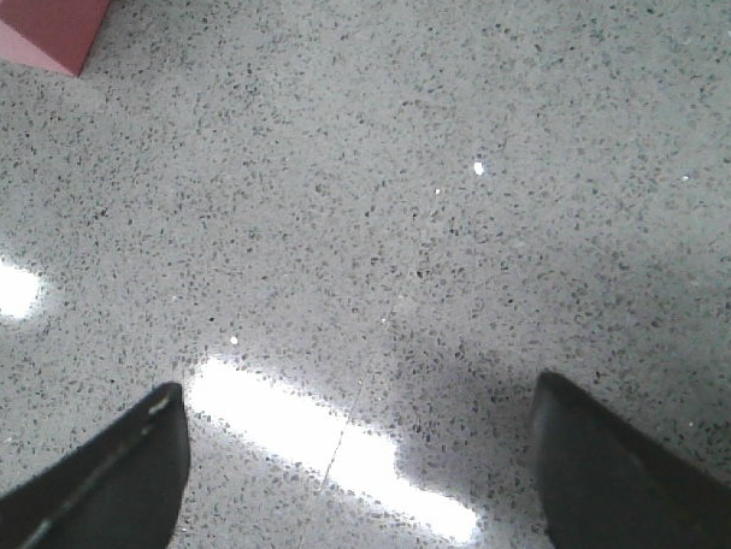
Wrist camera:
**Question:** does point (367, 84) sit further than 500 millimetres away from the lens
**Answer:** No

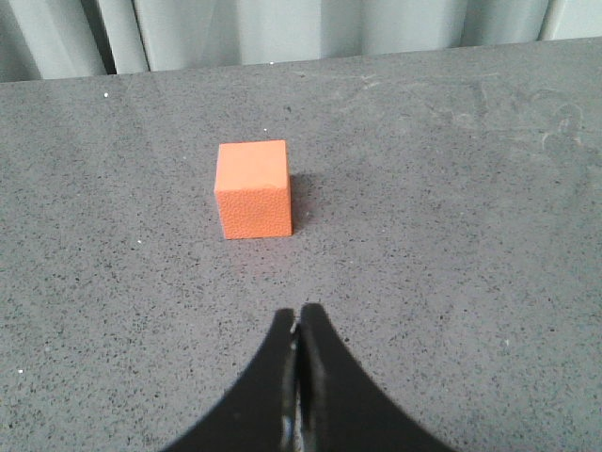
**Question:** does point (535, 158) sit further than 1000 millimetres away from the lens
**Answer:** No

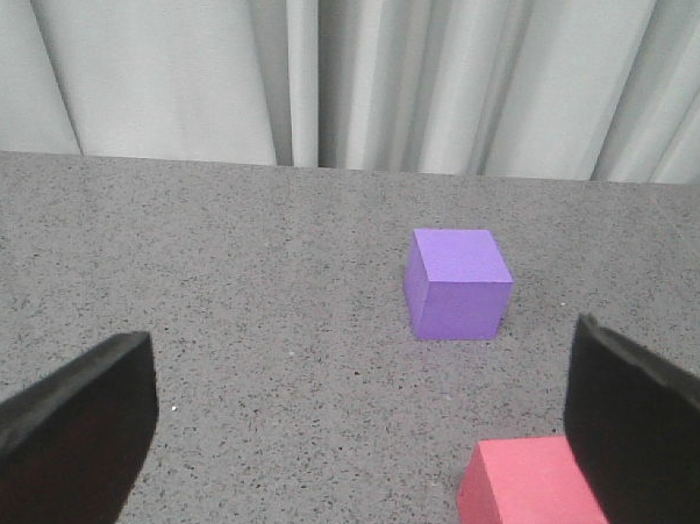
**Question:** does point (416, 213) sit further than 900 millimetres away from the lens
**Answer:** No

